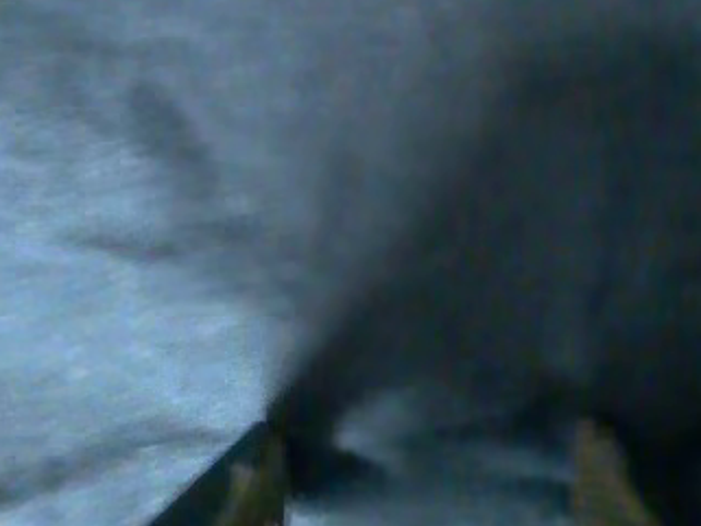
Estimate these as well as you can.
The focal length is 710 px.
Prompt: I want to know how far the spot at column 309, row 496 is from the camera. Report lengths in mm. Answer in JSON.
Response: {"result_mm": 110}

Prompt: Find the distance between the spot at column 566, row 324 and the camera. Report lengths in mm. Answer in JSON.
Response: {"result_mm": 95}

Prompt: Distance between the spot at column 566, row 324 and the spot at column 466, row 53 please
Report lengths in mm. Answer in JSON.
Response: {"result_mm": 39}

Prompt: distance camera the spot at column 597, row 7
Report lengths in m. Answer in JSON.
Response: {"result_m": 0.087}

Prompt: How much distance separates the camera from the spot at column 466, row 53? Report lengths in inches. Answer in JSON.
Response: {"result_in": 3.6}

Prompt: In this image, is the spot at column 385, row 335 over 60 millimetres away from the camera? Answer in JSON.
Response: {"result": true}

